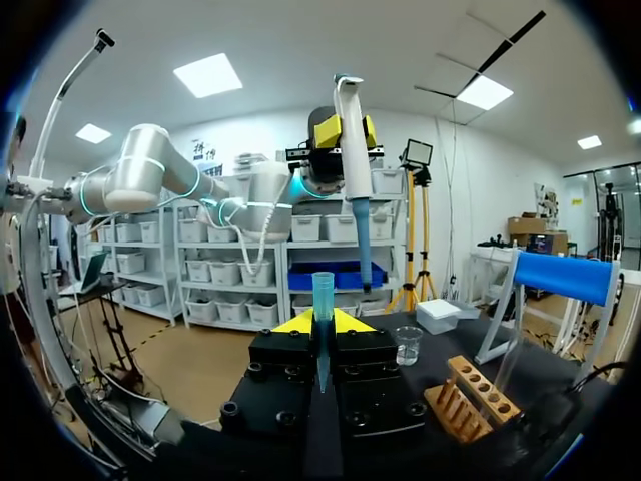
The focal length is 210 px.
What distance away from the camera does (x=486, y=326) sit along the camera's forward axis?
0.482m

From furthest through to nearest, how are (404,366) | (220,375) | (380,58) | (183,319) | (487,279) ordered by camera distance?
1. (487,279)
2. (183,319)
3. (380,58)
4. (220,375)
5. (404,366)

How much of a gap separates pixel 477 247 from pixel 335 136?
2607 mm

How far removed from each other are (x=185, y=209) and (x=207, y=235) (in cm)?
60.3

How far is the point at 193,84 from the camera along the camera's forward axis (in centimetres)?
148.2

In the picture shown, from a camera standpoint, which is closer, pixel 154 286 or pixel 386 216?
pixel 386 216

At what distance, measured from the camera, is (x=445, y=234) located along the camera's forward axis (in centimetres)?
239.4

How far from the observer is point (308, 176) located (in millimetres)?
363

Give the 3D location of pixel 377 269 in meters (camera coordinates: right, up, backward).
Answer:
(0.510, -0.343, -1.996)

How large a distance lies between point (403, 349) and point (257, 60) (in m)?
2.246

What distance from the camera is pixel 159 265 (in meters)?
2.302

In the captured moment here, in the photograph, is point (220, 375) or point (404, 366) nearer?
point (404, 366)

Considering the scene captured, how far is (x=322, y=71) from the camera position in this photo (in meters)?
1.646

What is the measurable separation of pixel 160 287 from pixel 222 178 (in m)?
1.731

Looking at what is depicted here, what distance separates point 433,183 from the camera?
2.389 metres

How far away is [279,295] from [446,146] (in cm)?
278.0

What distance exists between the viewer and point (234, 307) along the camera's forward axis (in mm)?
1879

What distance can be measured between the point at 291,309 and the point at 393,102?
2653 mm

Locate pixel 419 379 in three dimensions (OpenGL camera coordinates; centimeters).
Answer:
(20.4, -31.4, -34.2)

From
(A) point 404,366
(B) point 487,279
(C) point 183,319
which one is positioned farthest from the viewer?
(B) point 487,279

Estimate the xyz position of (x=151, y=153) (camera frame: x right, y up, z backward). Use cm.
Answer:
(-34.3, 15.8, -29.1)

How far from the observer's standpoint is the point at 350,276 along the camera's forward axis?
180.1 cm

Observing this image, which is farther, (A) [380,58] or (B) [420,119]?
(B) [420,119]
